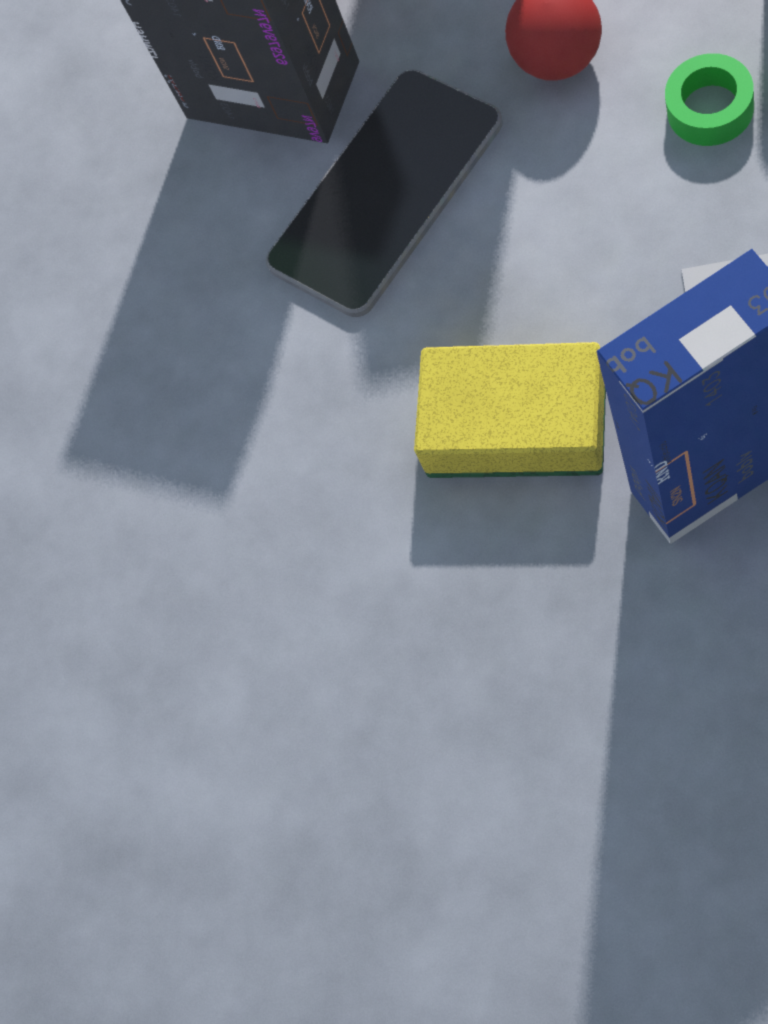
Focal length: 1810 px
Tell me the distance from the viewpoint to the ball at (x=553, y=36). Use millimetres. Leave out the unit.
1038
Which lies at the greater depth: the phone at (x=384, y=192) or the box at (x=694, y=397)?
phone
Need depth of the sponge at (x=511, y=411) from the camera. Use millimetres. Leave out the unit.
972
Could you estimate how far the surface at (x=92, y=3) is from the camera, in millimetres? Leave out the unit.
1185
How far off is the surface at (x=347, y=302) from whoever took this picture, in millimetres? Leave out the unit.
1052
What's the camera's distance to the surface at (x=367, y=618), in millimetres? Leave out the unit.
986
